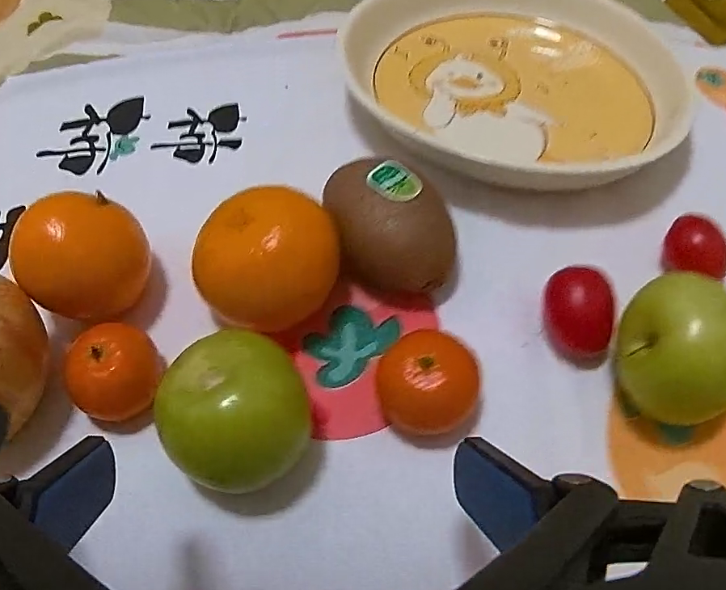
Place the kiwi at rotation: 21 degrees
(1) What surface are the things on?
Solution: They are on a white cloth with colorful printed designs and dark characters.
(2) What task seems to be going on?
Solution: Picking up items with a gripper
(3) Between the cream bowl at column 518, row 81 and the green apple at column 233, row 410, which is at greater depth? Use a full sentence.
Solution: Ranking the cream bowl at column 518, row 81 and the green apple at column 233, row 410 by depth, the farther comes out as the cream bowl.
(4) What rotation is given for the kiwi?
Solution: 21 degrees
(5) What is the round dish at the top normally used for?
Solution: Holding or serving food
